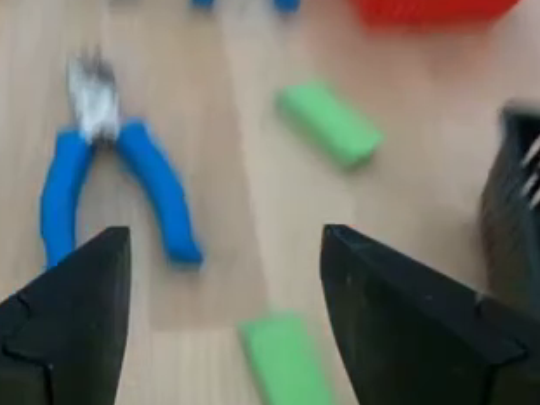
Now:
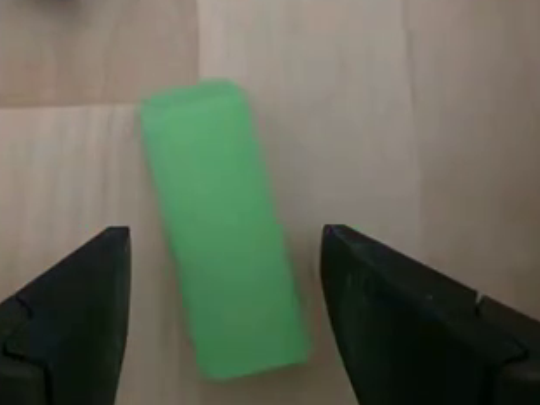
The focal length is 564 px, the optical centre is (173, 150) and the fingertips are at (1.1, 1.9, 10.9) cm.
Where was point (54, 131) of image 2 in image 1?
[191, 345]
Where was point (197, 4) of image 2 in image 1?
[262, 266]
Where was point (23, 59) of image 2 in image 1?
[169, 304]
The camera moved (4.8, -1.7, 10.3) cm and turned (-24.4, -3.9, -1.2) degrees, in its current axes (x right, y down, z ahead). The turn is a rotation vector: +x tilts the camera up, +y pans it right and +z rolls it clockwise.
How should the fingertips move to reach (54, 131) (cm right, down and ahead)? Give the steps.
In image 1: (191, 345)
Lens distortion: small
Without the rotation = (191, 345) rotated by (24.4, 3.9, 1.2) degrees = (227, 98)
Parallax in x = 227 - 54 = 173 px
Pixels from centre = 227 - 173 = 54 px
Depth = (focal length × move right - pixels from centre × move ahead) / parallax = (564 × 4.8 - 54 × 10.3) / 173 = (2707.2 - 556.2) / 173 = 2151 / 173 = 12.4 cm
Right of the camera = (x - centre x) × depth / focal length = (54 - 173) × 12.4 / 564 = -2.6 cm
Down from the camera = (y - centre y) × depth / focal length = (131 - 150) × 12.4 / 564 = -0.4 cm
From the fingertips = (right, down, depth) - fingertips = (-2.6, -0.4, 12.4) - (1.1, 1.9, 10.9) = (-3.7, -2.3, 1.5) cm
Between the fingers? no
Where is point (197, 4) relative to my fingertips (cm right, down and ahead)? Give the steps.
In image 1: (262, 266)
Lens distortion: small
Without the rotation = (262, 266) rotated by (24.4, 3.9, 1.2) degrees = (303, 24)
Parallax in x = 303 - 197 = 106 px
Pixels from centre = 303 - 173 = 130 px
Depth = (focal length × move right - pixels from centre × move ahead) / parallax = (564 × 4.8 - 130 × 10.3) / 106 = (2707.2 - 1339) / 106 = 1368.2 / 106 = 12.9 cm
Right of the camera = (x - centre x) × depth / focal length = (197 - 173) × 12.9 / 564 = 0.5 cm
Down from the camera = (y - centre y) × depth / focal length = (4 - 150) × 12.9 / 564 = -3.3 cm
From the fingertips = (right, down, depth) - fingertips = (0.5, -3.3, 12.9) - (1.1, 1.9, 10.9) = (-0.6, -5.2, 2.0) cm
Between the fingers? no
